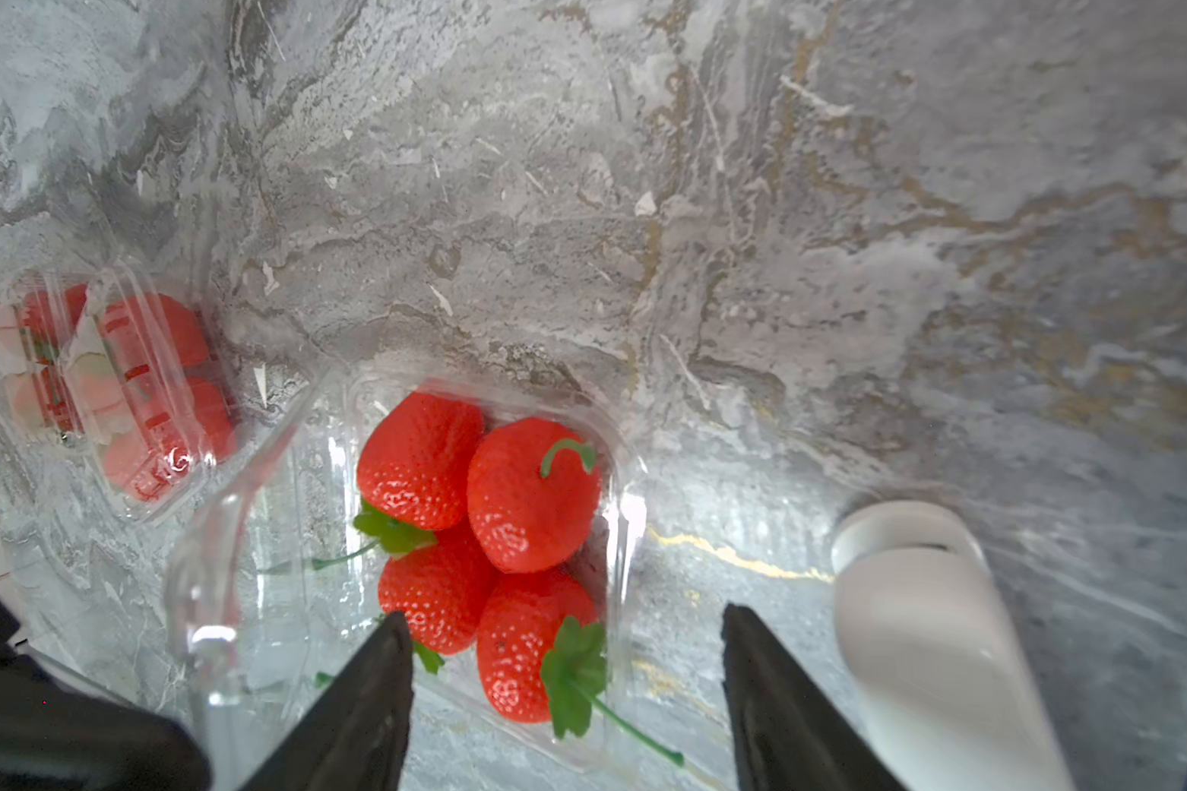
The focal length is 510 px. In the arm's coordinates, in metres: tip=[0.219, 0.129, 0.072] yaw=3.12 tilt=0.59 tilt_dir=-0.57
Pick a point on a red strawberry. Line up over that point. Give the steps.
Red strawberry: pixel (417, 452)
Spot straight below the gripper: (686, 500)
Gap right in the image ~ -0.075 m
Gap up in the image ~ 0.009 m
Image right, in the arm's axes = (cos(yaw), sin(yaw)) = (cos(3.12), sin(3.12)) = (-1.000, 0.022)
Image up, in the arm's axes = (-sin(yaw), cos(yaw)) = (-0.022, -1.000)
Move = gap right * image right + gap up * image up = -0.075 * (-1.000, 0.022) + 0.009 * (-0.022, -1.000) = (0.075, -0.011) m
Target = tip + move = (0.219, 0.129) + (0.075, -0.011) = (0.294, 0.118) m
Distance to move = sqrt(0.075**2 + (-0.011)**2) = 0.076 m
Lined up to begin with (within 0.02 m)? 0.076 >= 0.02, so no
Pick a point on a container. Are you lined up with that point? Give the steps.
Container: pixel (270, 619)
Spot straight below the gripper: (686, 500)
Gap right in the image ~ -0.225 m
Gap up in the image ~ -0.119 m
Image right, in the arm's axes = (cos(yaw), sin(yaw)) = (cos(3.12), sin(3.12)) = (-1.000, 0.022)
Image up, in the arm's axes = (-sin(yaw), cos(yaw)) = (-0.022, -1.000)
Move = gap right * image right + gap up * image up = -0.225 * (-1.000, 0.022) + (-0.119) * (-0.022, -1.000) = (0.228, 0.114) m
Target = tip + move = (0.219, 0.129) + (0.228, 0.114) = (0.447, 0.243) m
Distance to move = sqrt(0.228**2 + 0.114**2) = 0.255 m
Lined up (within 0.02 m)? 0.255 >= 0.02, so no
